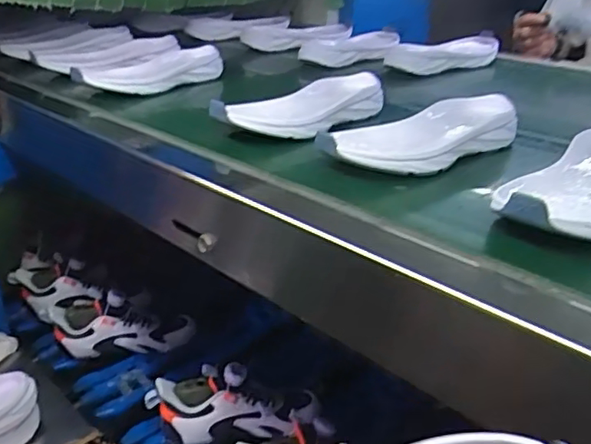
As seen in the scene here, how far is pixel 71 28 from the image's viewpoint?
41.91 inches

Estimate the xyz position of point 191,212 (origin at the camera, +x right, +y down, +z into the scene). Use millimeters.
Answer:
(-90, -8, 527)

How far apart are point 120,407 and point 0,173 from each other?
1.211ft

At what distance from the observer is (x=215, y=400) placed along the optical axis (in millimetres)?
752

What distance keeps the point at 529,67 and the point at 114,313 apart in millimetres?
726

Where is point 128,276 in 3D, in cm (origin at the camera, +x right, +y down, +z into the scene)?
(-30.2, 9.8, 109.8)

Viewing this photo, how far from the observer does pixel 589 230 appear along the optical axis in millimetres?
377

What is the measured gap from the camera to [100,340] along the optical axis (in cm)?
91.2

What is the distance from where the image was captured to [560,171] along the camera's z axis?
0.465m

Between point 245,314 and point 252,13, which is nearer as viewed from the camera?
point 245,314

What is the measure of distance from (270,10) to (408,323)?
3.154ft

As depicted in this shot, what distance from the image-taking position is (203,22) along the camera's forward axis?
3.741 feet

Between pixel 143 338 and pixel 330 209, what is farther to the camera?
pixel 143 338

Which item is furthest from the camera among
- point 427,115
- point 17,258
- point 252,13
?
point 252,13

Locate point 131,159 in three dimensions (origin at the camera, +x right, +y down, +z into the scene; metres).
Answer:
(-0.154, -0.059, 0.568)

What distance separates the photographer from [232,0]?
3.679ft

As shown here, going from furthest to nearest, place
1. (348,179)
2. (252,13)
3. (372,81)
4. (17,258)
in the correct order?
(252,13) > (17,258) > (372,81) > (348,179)

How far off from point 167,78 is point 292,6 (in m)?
0.556

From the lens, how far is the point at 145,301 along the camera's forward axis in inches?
40.97

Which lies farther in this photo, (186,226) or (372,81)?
(372,81)

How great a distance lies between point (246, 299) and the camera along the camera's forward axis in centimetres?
102.8

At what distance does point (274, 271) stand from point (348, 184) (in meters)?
0.103

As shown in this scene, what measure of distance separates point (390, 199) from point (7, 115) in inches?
24.29
